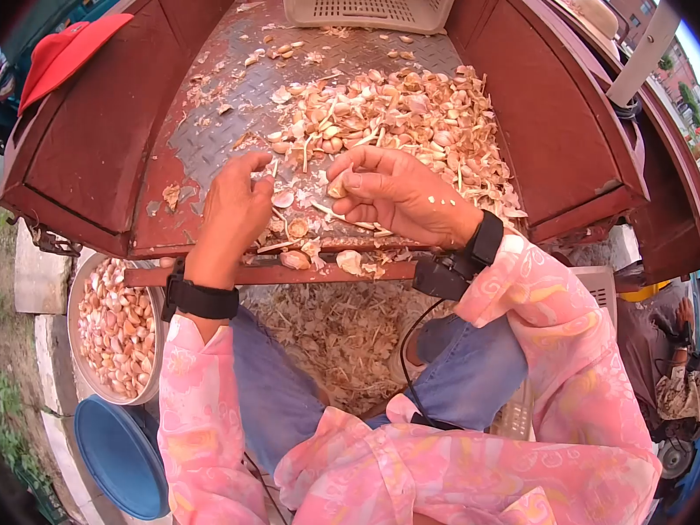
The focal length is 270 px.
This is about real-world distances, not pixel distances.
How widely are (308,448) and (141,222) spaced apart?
423 mm

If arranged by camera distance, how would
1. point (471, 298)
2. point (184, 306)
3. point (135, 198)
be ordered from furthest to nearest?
1. point (135, 198)
2. point (471, 298)
3. point (184, 306)

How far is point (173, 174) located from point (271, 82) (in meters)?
0.240

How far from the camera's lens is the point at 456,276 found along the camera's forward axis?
0.242 m

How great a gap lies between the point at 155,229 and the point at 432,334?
0.523 meters

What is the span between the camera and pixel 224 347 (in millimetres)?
219

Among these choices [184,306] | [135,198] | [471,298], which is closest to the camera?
[184,306]

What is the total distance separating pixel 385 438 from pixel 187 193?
0.418 metres

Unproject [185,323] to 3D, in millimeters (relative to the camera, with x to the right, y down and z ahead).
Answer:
(-134, 49, 187)

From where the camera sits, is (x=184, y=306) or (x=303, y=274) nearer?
(x=184, y=306)

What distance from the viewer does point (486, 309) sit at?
241 millimetres

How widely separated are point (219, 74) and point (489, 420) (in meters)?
0.782

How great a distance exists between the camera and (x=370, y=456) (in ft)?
0.763

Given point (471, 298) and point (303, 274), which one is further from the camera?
point (303, 274)

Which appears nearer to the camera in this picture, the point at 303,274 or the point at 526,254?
the point at 526,254

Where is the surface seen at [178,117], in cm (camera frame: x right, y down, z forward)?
(-30.6, -26.1, 36.0)

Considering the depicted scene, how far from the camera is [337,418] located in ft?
1.279

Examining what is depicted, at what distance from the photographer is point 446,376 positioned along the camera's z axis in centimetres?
34.4

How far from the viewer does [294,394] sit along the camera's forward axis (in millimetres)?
371

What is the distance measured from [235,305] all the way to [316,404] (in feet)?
0.852

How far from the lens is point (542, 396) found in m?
0.215

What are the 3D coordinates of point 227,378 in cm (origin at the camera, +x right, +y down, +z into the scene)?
(-11.9, 11.2, 22.5)

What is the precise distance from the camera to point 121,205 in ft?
0.902
